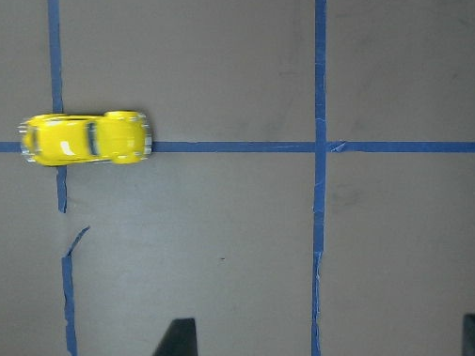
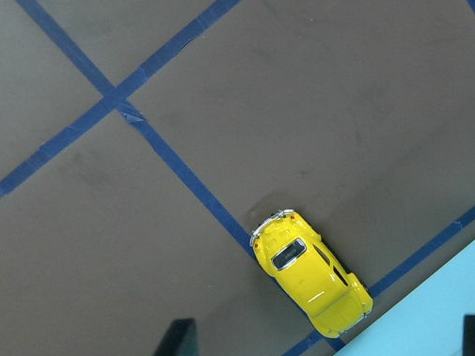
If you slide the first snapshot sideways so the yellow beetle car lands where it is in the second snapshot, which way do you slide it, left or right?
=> right
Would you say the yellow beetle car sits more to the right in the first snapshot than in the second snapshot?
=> no
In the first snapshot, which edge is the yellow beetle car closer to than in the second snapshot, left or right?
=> left
